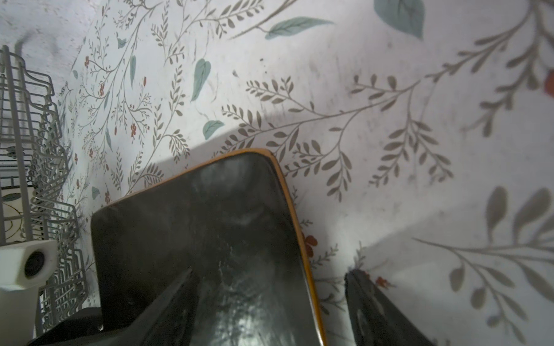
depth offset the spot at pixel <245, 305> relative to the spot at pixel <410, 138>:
1.2 inches.
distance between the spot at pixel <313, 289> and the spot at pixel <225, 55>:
5.7 inches.
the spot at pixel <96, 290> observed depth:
11.8 inches.
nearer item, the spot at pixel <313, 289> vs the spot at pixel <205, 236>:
The spot at pixel <313, 289>.
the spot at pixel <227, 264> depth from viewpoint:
4.7 inches.
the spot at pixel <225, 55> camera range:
5.5 inches.
